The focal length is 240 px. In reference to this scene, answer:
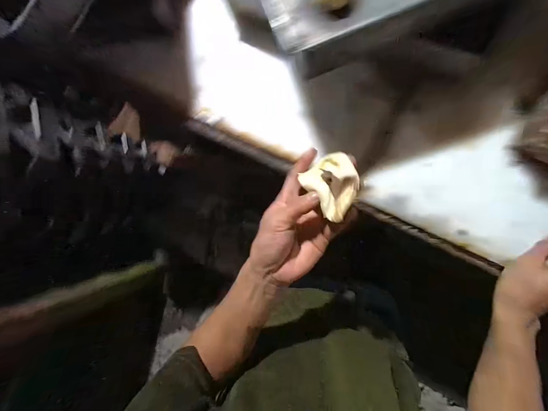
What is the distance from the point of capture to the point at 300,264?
0.835 ft

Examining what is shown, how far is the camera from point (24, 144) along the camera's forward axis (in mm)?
761

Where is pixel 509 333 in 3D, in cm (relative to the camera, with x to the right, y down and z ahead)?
(29.6, 16.2, 30.8)

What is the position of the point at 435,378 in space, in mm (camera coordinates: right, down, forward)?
(402, 432, 609)

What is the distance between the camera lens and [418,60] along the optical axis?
34.8 centimetres

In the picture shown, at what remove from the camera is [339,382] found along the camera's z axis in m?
0.34

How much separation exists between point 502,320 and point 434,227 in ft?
0.46

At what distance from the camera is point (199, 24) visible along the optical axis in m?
0.43

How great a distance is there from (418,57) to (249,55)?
11.30 inches

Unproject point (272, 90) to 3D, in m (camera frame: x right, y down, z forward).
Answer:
(-0.004, -0.231, 0.489)

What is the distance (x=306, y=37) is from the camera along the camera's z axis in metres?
0.33

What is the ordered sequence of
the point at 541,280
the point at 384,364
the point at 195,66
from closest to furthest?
1. the point at 541,280
2. the point at 384,364
3. the point at 195,66

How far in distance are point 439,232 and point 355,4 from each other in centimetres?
34.7

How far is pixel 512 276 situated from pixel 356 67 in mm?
364

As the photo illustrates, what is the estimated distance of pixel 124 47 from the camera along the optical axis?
461mm

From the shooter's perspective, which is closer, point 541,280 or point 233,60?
point 541,280

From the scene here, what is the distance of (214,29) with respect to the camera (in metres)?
0.43

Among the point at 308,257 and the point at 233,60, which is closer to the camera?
the point at 308,257

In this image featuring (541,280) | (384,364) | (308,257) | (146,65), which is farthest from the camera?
(146,65)

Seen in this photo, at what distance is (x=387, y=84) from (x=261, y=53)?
0.24 metres

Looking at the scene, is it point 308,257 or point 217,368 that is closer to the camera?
point 308,257

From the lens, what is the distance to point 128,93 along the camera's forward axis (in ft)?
1.64

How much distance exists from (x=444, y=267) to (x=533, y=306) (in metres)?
0.40
